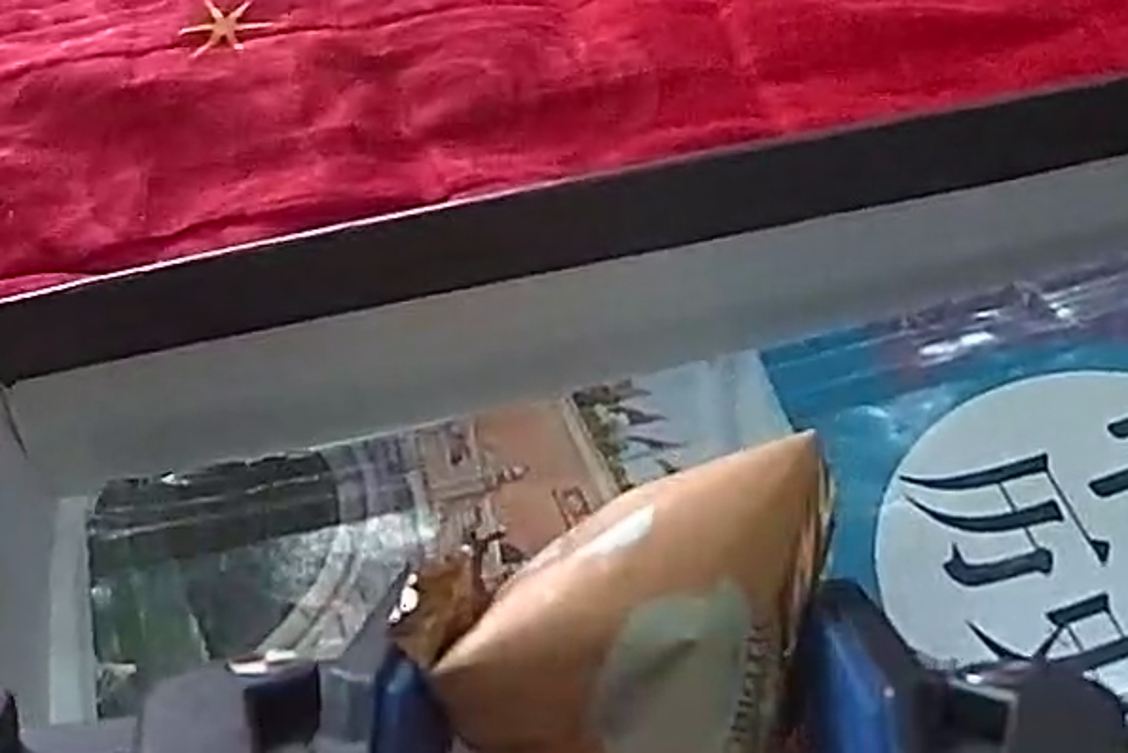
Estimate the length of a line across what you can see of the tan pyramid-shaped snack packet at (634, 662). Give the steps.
Real size: about 3.3 cm
Edge pixels: (453, 625), (784, 694)
Size in the image = sqrt((784 - 453)^2 + (694 - 625)^2) = 338 px
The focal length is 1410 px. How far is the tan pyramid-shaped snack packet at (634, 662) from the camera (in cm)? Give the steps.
Distance = focal length * real size / size in the image = 1410 * 3.3 / 338 = 13.8 cm
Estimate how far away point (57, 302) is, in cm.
19.2
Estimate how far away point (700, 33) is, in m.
0.30
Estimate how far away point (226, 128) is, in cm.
28.1
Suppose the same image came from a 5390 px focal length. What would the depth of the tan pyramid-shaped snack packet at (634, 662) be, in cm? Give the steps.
Distance = focal length * real size / size in the image = 5390 * 3.3 / 338 = 52.6 cm
